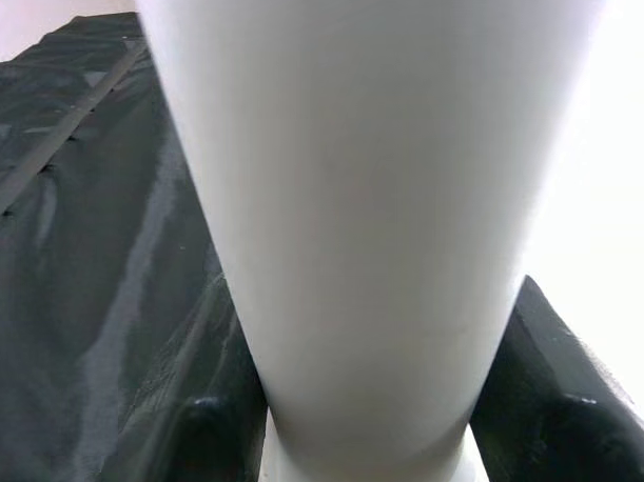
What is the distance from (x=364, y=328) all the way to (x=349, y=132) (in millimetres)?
23

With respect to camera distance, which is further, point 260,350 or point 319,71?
point 260,350

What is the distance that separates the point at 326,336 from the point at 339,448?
0.074ft

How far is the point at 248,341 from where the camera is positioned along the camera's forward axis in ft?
0.204

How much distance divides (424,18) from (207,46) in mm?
21

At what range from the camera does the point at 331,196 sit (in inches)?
1.87

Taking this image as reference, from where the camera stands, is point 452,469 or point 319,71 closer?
point 319,71

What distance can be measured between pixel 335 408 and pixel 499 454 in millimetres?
26

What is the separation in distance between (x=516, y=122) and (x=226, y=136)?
0.031 metres

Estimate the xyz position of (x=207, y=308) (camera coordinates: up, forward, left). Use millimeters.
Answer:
(-11, 67, 18)

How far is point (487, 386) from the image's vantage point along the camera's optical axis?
64 mm

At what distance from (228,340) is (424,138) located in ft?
0.125

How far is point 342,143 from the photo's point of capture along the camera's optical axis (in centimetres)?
4.3

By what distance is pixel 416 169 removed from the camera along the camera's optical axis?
4.5cm

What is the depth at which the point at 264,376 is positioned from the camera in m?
0.063

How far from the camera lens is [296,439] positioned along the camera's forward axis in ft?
0.220

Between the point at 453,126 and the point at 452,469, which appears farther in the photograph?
the point at 452,469

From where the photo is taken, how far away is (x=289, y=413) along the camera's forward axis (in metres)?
0.064

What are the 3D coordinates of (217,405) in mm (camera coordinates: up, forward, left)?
(-21, 55, 13)

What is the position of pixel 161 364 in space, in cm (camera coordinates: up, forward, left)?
(-1.8, 6.2, 2.3)

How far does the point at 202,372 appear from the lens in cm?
5.7
